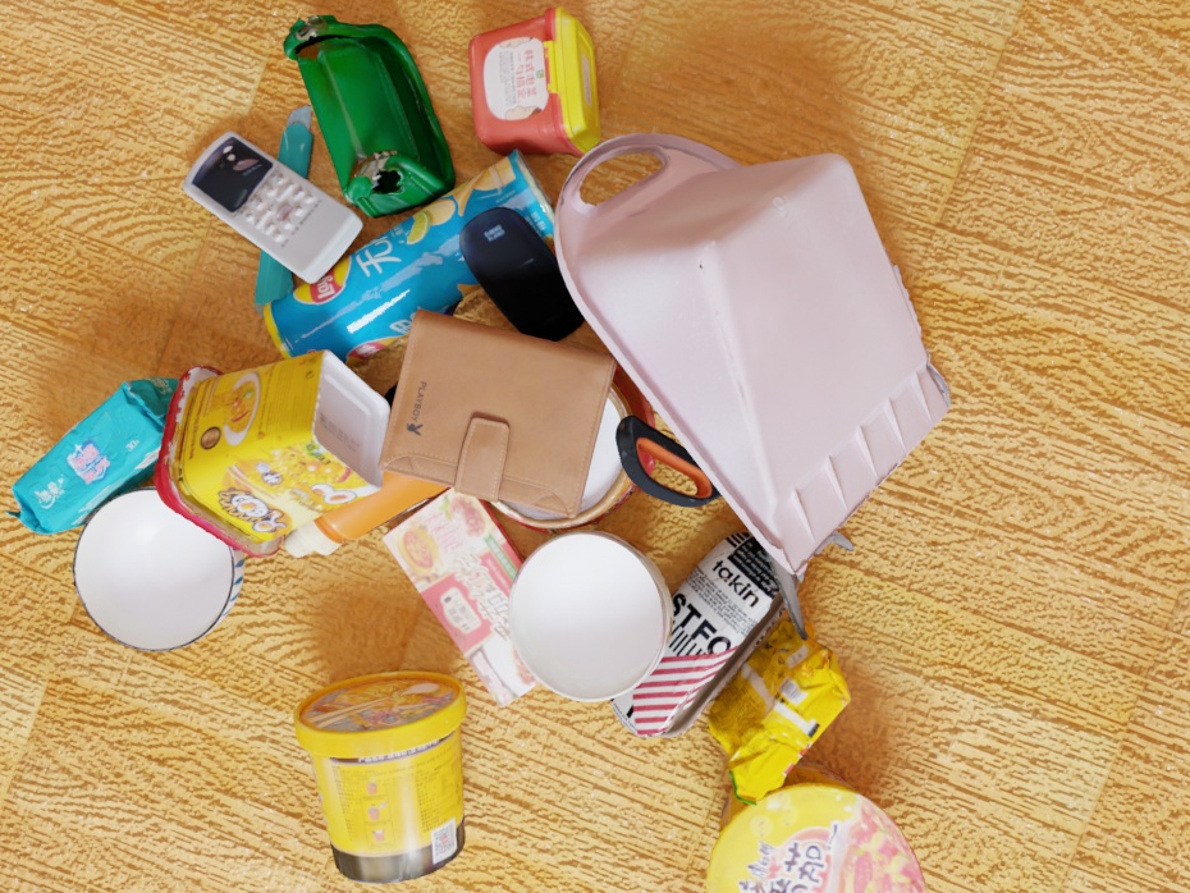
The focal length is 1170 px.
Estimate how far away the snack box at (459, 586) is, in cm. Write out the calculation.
Endpoints: (414, 511), (536, 686)
True span ≈ 15.5 cm
Span in the image = √((536 − 414)² + (686 − 511)²) = 213 px
Distance = focal length × true span ÷ span in the image = 1170 × 15.5 ÷ 213 = 85.1 cm
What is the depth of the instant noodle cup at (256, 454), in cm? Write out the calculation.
Endpoints: (159, 454), (381, 454)
True span ≈ 15.0 cm
Span in the image = 381 − 159 = 222 px
Distance = focal length × true span ÷ span in the image = 1170 × 15.0 ÷ 222 = 79.1 cm
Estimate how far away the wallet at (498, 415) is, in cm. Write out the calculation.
Endpoints: (396, 390), (597, 441)
True span ≈ 13.0 cm
Span in the image = √((597 − 396)² + (441 − 390)²) = 207 px
Distance = focal length × true span ÷ span in the image = 1170 × 13.0 ÷ 207 = 73.5 cm
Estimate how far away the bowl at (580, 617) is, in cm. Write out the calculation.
Endpoints: (590, 531), (590, 703)
True span ≈ 11.7 cm
Span in the image = 703 − 531 = 172 px
Distance = focal length × true span ÷ span in the image = 1170 × 11.7 ÷ 172 = 79.6 cm
